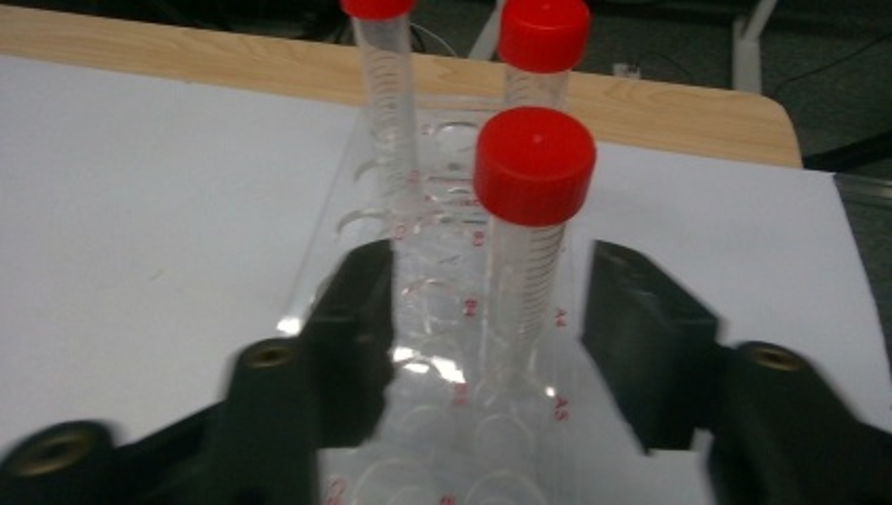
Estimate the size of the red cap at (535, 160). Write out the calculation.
True size: about 2.1 cm
Edge pixels: (528, 226), (541, 108)
Size in the image = sqrt((541 - 528)^2 + (226 - 108)^2) = 119 px
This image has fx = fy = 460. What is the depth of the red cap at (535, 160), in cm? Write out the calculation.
Distance from the camera = focal length * true size / size in the image = 460 * 2.1 / 119 = 8.1 cm
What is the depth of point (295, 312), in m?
0.207
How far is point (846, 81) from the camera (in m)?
1.262
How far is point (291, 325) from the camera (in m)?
0.203
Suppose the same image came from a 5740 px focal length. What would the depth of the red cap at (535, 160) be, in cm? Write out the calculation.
Distance from the camera = focal length * true size / size in the image = 5740 * 2.1 / 119 = 101.3 cm
